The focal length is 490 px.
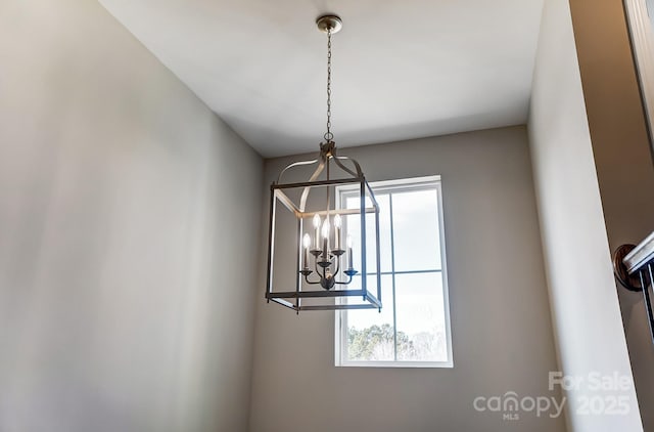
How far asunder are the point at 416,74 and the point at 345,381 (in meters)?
1.95

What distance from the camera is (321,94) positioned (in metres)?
2.98

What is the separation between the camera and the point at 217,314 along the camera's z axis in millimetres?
3041

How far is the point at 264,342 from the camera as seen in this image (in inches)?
135

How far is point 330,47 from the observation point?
2.53 metres

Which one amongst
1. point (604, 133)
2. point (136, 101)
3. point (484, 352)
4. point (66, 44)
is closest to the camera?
point (604, 133)

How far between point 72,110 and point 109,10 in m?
0.55

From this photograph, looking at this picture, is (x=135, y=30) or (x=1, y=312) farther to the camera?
(x=135, y=30)

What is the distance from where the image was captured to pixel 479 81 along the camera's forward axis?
2844mm

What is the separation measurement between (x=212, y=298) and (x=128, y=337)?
2.50 ft

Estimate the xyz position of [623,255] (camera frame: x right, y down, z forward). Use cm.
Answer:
(83, 11, 138)

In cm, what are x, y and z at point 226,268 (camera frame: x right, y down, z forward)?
(-65, 34, 318)

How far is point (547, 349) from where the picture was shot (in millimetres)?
2893

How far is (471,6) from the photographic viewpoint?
225cm

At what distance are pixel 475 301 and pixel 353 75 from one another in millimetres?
1577

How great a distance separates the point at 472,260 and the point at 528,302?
1.36 feet

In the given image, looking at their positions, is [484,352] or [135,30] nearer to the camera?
[135,30]

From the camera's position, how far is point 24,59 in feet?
6.09

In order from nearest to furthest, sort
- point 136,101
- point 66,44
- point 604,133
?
point 604,133
point 66,44
point 136,101

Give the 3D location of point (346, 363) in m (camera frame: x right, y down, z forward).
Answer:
(0.13, 0.98, 3.27)

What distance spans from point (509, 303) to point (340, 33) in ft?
6.19

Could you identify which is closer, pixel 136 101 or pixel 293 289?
pixel 136 101

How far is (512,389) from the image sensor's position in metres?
2.89
